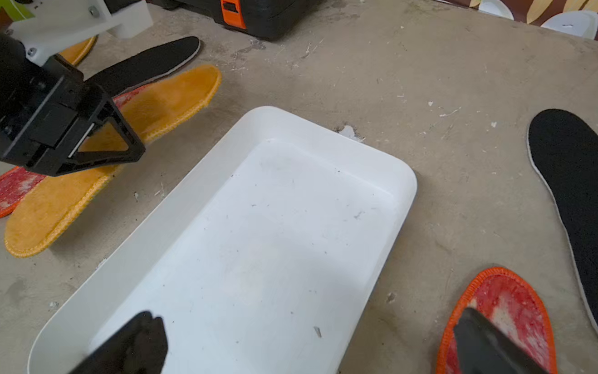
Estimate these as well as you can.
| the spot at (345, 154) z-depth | 29.9 cm |
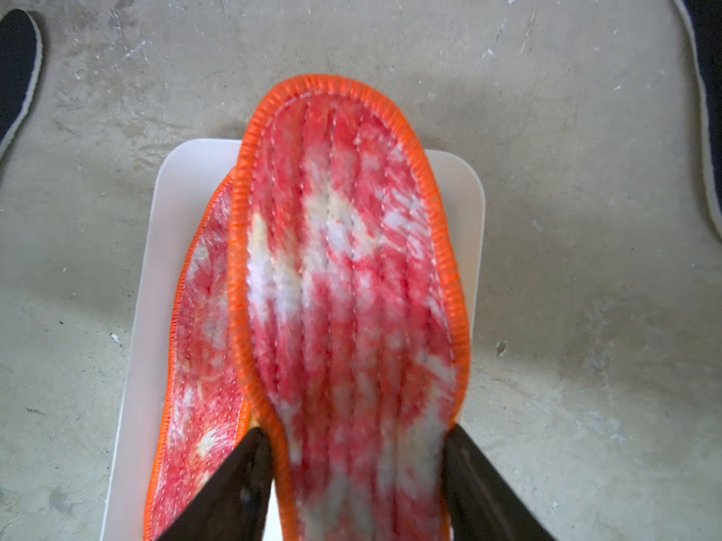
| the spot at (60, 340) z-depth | 22.5 cm |
